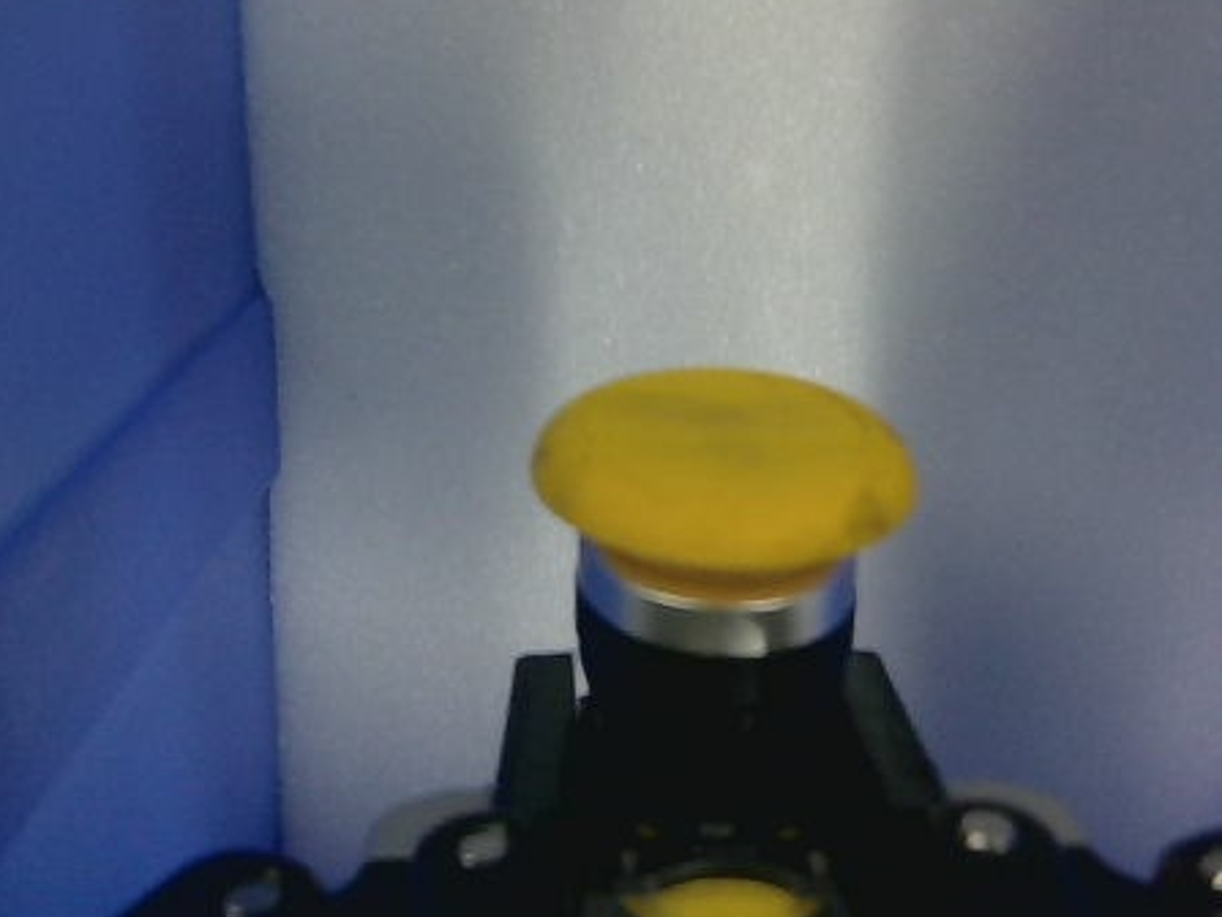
gripper aperture needed for the yellow button at (716, 478), in cm? Reply in plain English.
=> Maybe 4.4 centimeters.
camera to the yellow button at (716, 478) distance pls
In cm, please. Reply in plain English.
=> Estimated at 14.3 centimeters.
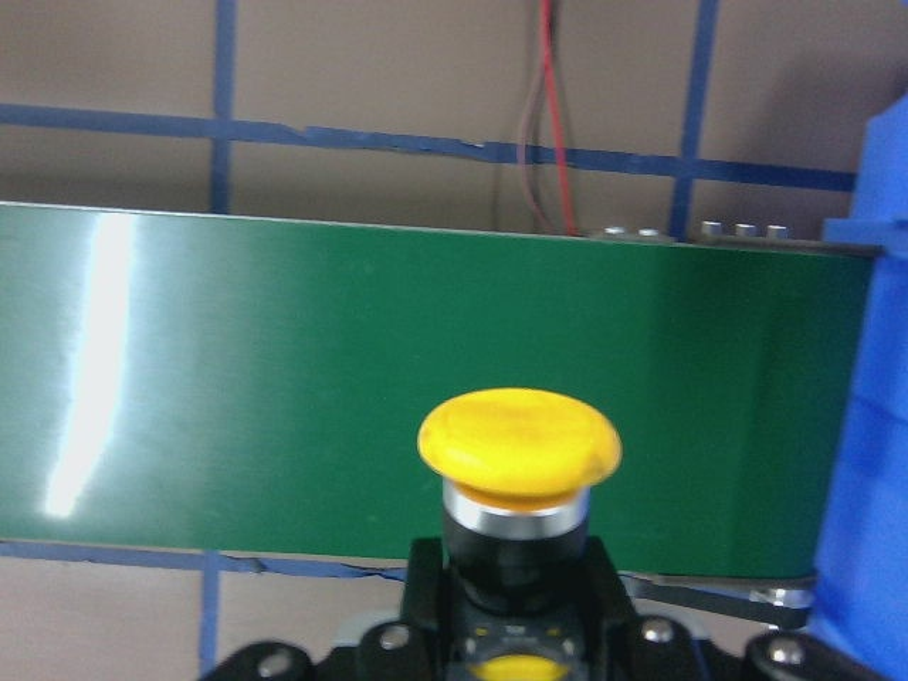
camera to the yellow button at (512, 443) distance pls
In cm, please. Reply in plain English.
=> Estimated at 13.6 centimeters.
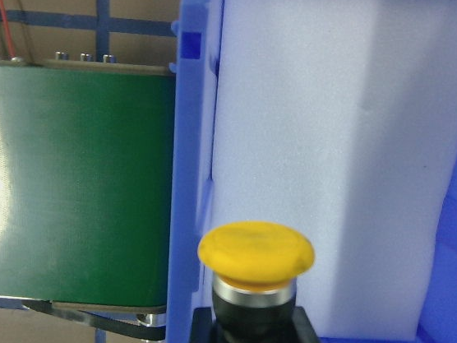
camera to the yellow button at (254, 254) distance pls
In cm, please. Reply in plain English.
=> Estimated at 13.3 centimeters.
